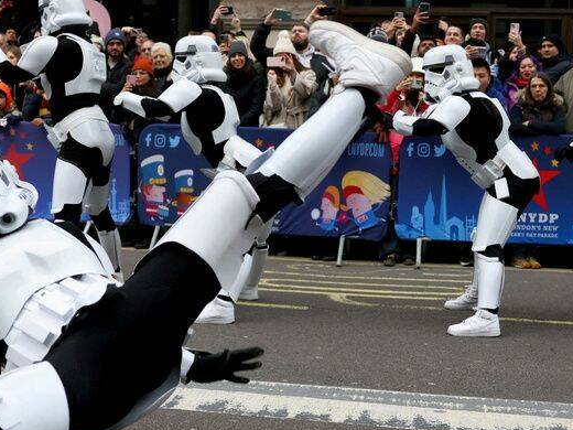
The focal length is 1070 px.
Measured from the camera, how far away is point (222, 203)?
3.19 m

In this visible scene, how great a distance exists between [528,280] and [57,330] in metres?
6.89

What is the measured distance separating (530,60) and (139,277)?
8388 mm

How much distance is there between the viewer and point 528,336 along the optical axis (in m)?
6.70

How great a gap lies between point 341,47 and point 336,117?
1.26 ft

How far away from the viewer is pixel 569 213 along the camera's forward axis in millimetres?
10158

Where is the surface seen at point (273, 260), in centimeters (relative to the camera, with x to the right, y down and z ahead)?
(-13, 44, 1038)

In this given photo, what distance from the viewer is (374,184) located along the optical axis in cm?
1030

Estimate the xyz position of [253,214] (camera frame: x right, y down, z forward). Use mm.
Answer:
(-100, -2, 3271)

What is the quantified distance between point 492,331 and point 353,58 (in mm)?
3401

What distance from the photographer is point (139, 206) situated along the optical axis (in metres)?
11.0

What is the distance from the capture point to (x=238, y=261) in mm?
3265

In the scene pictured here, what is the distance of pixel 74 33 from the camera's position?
7.77 meters

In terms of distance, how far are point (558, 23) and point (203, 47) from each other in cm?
915

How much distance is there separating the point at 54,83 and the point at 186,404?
3.73 m

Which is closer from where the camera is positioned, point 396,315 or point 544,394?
point 544,394

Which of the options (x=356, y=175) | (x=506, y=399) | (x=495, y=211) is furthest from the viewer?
(x=356, y=175)

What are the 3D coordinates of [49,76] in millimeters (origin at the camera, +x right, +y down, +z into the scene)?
(-1717, -1000, 7690)

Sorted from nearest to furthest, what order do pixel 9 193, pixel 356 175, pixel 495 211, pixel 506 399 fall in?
pixel 9 193 < pixel 506 399 < pixel 495 211 < pixel 356 175

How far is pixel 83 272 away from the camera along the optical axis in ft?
10.3

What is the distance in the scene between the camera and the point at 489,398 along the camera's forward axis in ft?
16.4

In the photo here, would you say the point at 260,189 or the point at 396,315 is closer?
the point at 260,189

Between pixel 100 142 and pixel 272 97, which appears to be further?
pixel 272 97
